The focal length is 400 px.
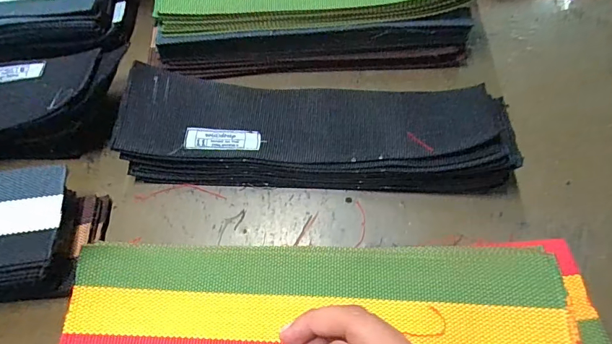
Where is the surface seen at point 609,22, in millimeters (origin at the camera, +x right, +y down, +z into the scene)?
(302, -148, 400)

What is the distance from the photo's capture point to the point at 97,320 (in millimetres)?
240

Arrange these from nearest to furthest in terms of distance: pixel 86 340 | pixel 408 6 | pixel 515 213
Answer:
pixel 86 340 → pixel 515 213 → pixel 408 6

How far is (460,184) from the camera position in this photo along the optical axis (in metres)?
0.305

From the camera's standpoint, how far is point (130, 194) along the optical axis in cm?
33.6

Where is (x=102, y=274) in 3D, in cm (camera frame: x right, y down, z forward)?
(-12.5, 6.3, 24.7)

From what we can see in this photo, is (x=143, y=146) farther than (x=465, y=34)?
No

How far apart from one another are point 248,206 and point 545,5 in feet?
1.193

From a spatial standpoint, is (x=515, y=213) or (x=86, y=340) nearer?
(x=86, y=340)

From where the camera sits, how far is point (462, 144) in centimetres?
29.3

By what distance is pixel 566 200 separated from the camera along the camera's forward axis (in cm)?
31.1

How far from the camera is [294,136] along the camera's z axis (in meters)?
0.328

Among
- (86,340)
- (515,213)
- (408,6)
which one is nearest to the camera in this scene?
(86,340)

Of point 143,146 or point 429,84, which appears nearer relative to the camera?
point 143,146

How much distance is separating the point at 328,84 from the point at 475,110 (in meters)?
0.131

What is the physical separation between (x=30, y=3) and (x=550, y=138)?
0.495m

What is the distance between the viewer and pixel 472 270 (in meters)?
0.258

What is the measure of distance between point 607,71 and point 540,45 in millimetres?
62

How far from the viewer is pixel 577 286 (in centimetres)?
25.5

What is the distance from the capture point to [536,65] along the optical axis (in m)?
0.375

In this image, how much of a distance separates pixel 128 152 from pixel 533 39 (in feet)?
1.278

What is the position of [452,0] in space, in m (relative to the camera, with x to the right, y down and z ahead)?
(0.122, -0.143, 0.334)

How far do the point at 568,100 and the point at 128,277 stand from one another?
38.2cm
